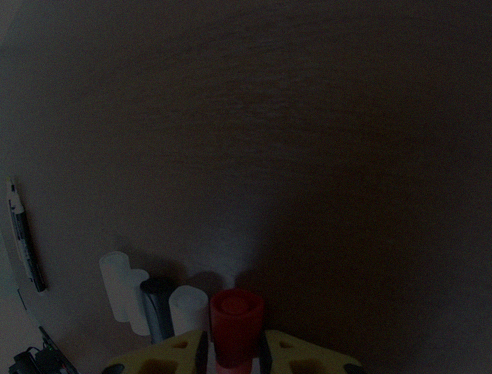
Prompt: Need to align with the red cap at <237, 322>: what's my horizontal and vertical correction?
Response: Go 0.3 centimetres to the left and 1.7 centimetres up.

